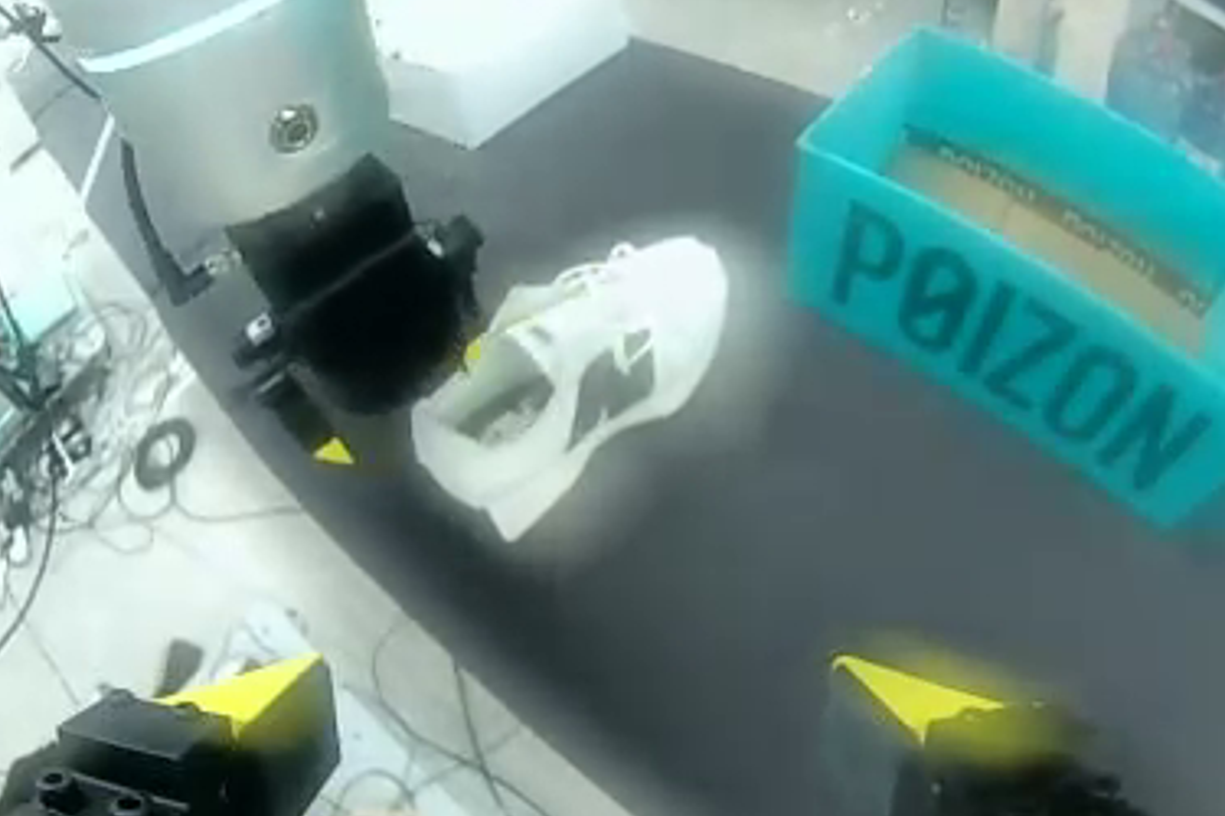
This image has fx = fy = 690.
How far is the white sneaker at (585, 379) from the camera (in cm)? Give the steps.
Physical size ~ 12.5 cm
Edges: (513, 289), (625, 429)
Size in pixels = sqrt((625 - 513)**2 + (429 - 289)**2) = 179 px
Distance from the camera = focal length * physical size / size in pixels = 690 * 12.5 / 179 = 48.2 cm
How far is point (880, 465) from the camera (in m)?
0.479
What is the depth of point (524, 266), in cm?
62.7
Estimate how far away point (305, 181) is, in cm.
20.5
